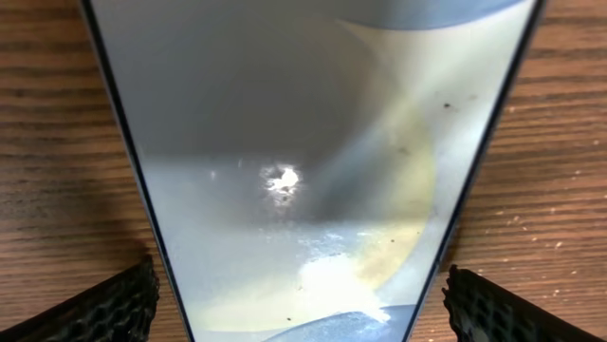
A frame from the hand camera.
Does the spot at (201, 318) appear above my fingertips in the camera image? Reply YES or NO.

NO

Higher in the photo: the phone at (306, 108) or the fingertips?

the phone at (306, 108)

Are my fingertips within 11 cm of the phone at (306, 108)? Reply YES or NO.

YES

